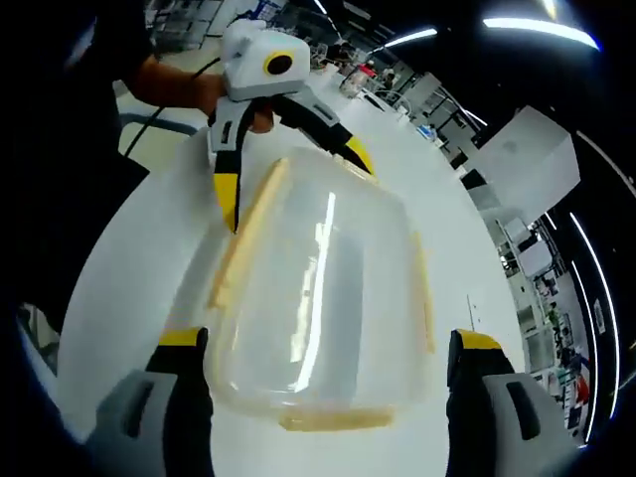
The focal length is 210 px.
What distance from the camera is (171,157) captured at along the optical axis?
0.18m

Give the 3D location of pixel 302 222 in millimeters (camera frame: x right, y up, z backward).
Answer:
(-30, 22, -236)

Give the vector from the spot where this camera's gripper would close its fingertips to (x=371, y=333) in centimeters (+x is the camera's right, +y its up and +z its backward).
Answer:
(3.3, -4.2, -7.7)

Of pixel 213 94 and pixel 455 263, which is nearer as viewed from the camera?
pixel 213 94

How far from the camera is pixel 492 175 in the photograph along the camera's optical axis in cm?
223.5

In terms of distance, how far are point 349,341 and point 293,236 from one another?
12.1cm

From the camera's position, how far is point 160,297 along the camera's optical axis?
11.8cm

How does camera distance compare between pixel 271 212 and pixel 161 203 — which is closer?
pixel 161 203

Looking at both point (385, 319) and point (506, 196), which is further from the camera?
point (506, 196)

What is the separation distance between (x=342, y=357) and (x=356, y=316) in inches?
1.85

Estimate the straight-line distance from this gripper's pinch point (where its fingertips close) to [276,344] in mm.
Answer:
65

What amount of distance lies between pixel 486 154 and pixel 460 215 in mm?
2949

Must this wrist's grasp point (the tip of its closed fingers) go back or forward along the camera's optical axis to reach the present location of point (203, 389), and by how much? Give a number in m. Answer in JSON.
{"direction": "back", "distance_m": 0.076}

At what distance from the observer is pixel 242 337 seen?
0.14 metres

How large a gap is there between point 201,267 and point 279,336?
87 millimetres

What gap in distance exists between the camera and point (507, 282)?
2.380 ft

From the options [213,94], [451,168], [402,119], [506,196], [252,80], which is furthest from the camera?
[506,196]

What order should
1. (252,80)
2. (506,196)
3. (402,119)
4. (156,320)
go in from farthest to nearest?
(506,196), (402,119), (252,80), (156,320)

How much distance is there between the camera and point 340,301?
207 mm

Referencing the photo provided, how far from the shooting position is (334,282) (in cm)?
21.5

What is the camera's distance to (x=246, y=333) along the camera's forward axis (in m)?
0.14

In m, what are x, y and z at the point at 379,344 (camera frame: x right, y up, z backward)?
(0.054, -0.110, -0.203)

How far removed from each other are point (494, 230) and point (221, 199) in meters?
3.06

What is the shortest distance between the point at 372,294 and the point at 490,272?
2.064ft

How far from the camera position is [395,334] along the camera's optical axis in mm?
221

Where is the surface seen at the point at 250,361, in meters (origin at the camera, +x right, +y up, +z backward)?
(-0.060, -0.091, -0.133)

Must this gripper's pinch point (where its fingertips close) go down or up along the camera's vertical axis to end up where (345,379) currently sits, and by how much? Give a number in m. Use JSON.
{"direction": "down", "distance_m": 0.071}
